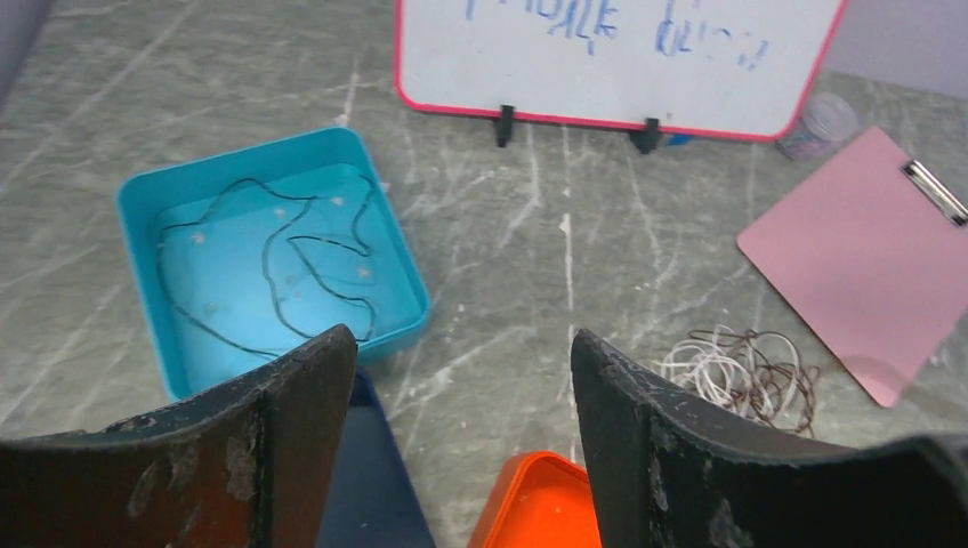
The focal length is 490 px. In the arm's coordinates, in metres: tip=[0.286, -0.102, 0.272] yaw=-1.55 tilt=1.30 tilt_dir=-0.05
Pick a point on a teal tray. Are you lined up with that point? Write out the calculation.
Teal tray: pixel (271, 256)
Spot straight below the gripper: (402, 427)
Gap right in the image ≈ -0.119 m
Gap up in the image ≈ 0.134 m
Image right, in the arm's axes = (cos(yaw), sin(yaw)) = (cos(-1.55), sin(-1.55)) = (0.021, -1.000)
Image up, in the arm's axes = (-sin(yaw), cos(yaw)) = (1.000, 0.021)
Move = gap right · image right + gap up · image up = -0.119 · (0.021, -1.000) + 0.134 · (1.000, 0.021) = (0.132, 0.122) m
Goal = tip + move = (0.286, -0.102) + (0.132, 0.122) = (0.418, 0.020) m
Distance to move = √(0.132² + 0.122²) = 0.180 m
Lined up (within 0.02 m)? 0.180 ≥ 0.02, so no
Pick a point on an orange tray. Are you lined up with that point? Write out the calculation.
Orange tray: pixel (539, 508)
Spot straight below the gripper: (402, 427)
Gap right in the image ≈ 0.109 m
Gap up in the image ≈ -0.058 m
Image right, in the arm's axes = (cos(yaw), sin(yaw)) = (cos(-1.55), sin(-1.55)) = (0.021, -1.000)
Image up, in the arm's axes = (-sin(yaw), cos(yaw)) = (1.000, 0.021)
Move = gap right · image right + gap up · image up = 0.109 · (0.021, -1.000) + (-0.058) · (1.000, 0.021) = (-0.056, -0.110) m
Goal = tip + move = (0.286, -0.102) + (-0.056, -0.110) = (0.230, -0.212) m
Distance to move = √((-0.056)² + (-0.110)²) = 0.123 m
Lined up (within 0.02 m)? 0.123 ≥ 0.02, so no
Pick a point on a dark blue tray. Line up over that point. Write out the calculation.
Dark blue tray: pixel (374, 518)
Spot straight below the gripper: (402, 427)
Gap right in the image ≈ -0.016 m
Gap up in the image ≈ -0.066 m
Image right, in the arm's axes = (cos(yaw), sin(yaw)) = (cos(-1.55), sin(-1.55)) = (0.021, -1.000)
Image up, in the arm's axes = (-sin(yaw), cos(yaw)) = (1.000, 0.021)
Move = gap right · image right + gap up · image up = -0.016 · (0.021, -1.000) + (-0.066) · (1.000, 0.021) = (-0.066, 0.015) m
Goal = tip + move = (0.286, -0.102) + (-0.066, 0.015) = (0.220, -0.087) m
Distance to move = √((-0.066)² + 0.015²) = 0.068 m
Already lined up (within 0.02 m)? 0.068 ≥ 0.02, so no
